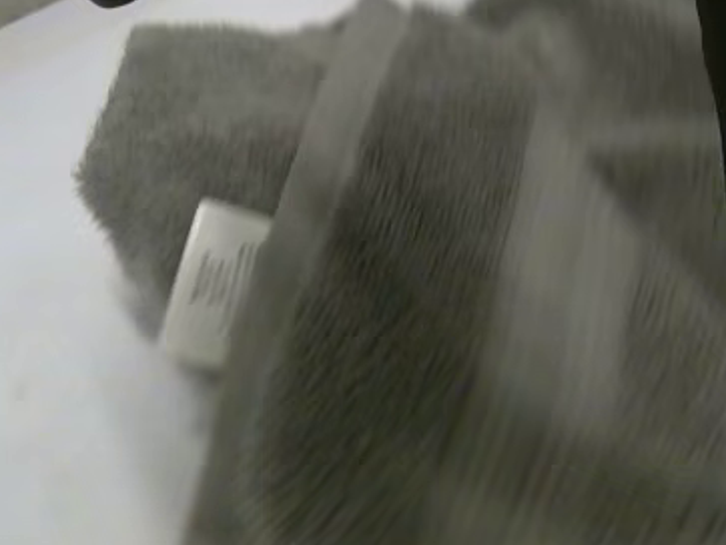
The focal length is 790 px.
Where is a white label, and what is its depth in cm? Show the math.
Position in the image: (213, 279)
Endpoints: (182, 366), (237, 206)
Size in pixels = sqrt((237 - 182)^2 + (366 - 206)^2) = 169 px
Actual size: about 4.8 cm
Depth = focal length * actual size / size in pixels = 790 * 4.8 / 169 = 22.4 cm
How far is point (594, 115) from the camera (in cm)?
26.5
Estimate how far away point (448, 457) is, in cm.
18.5
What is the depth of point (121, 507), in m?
0.21
